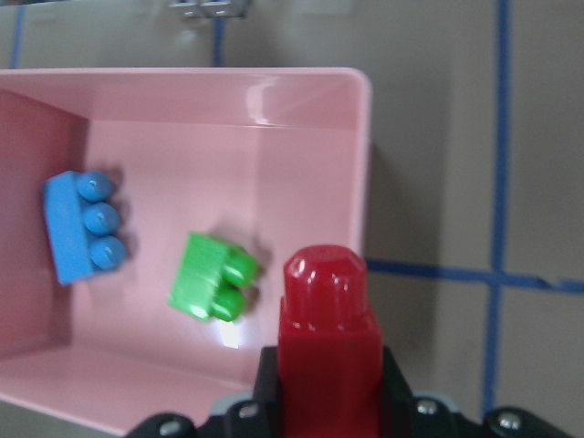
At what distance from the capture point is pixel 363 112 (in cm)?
23.9

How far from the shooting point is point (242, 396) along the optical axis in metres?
0.12

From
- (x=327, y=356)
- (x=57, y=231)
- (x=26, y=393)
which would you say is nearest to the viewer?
(x=327, y=356)

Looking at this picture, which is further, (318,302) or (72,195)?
(72,195)

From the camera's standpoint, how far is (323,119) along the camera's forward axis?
1.088 feet

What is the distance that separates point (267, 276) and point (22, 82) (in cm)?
24.0

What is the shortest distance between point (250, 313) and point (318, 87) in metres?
0.19

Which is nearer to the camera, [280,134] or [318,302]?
[318,302]

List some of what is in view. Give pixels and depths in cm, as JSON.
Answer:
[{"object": "red block", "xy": [328, 348], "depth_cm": 12.5}]

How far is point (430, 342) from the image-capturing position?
0.32 meters

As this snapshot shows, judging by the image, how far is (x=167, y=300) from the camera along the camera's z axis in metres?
0.38

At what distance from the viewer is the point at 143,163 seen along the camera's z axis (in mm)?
393

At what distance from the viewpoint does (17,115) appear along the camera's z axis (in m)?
0.37

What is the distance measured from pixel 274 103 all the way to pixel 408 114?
4.31 inches

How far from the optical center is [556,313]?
301mm

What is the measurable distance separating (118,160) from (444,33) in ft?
1.01

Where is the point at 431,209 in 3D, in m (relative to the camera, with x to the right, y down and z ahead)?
(0.106, -0.009, 0.327)

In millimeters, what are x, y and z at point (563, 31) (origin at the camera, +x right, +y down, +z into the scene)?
(199, -140, 310)
